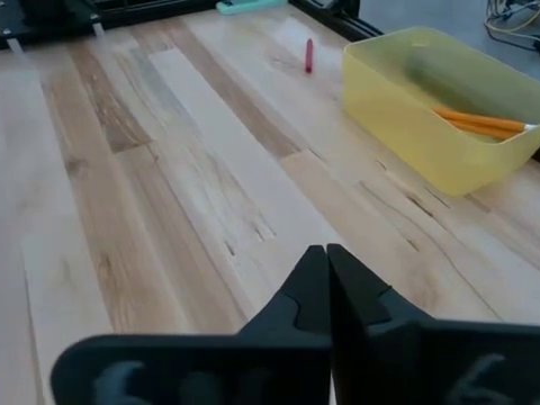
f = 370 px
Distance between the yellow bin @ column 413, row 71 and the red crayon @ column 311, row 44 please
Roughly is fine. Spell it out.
fifteen centimetres
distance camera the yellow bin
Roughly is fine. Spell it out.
forty-four centimetres
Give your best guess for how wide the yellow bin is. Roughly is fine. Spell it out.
twenty centimetres
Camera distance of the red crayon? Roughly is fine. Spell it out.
fifty-one centimetres
